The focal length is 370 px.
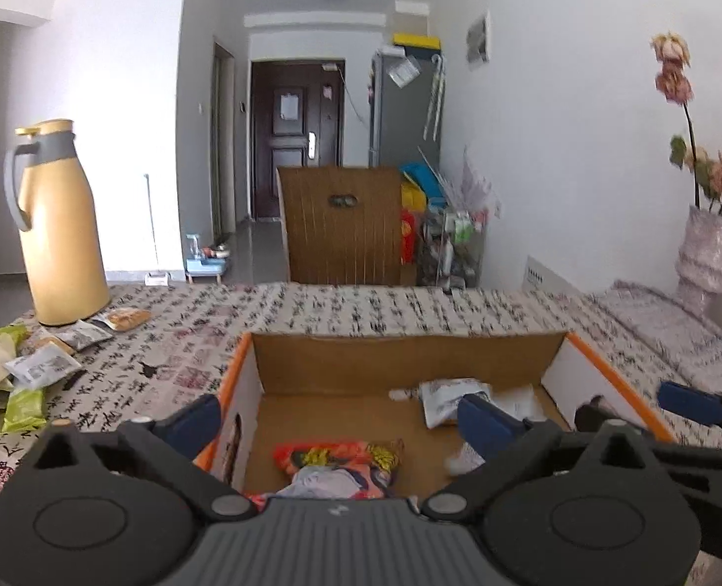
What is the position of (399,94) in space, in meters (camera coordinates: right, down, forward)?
(0.321, -1.595, 2.657)

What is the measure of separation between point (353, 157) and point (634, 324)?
432.5 cm

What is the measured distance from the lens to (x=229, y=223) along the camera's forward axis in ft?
12.027

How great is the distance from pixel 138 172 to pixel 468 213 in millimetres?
2282

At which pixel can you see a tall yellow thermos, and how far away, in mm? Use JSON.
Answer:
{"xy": [61, 223], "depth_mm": 397}

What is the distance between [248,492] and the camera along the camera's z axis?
0.774 feet

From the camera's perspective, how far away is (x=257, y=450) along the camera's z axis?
0.276 m

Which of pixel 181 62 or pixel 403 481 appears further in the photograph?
pixel 181 62

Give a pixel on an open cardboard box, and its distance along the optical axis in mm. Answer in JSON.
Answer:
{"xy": [407, 339], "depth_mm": 336}

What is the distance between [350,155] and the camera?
14.503 feet

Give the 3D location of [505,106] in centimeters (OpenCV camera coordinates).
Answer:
(75.6, -96.6, 163.9)

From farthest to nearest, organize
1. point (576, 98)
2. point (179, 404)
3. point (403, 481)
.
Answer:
point (576, 98) > point (179, 404) > point (403, 481)

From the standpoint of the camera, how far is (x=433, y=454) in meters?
0.285

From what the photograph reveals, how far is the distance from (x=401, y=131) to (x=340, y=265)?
207.6cm

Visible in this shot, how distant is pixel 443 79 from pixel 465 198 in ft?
3.775

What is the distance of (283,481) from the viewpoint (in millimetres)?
250

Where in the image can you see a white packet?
(452,396)

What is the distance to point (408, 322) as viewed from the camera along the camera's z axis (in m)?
0.517

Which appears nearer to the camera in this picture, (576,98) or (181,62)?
(576,98)

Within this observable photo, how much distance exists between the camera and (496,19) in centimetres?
155.1
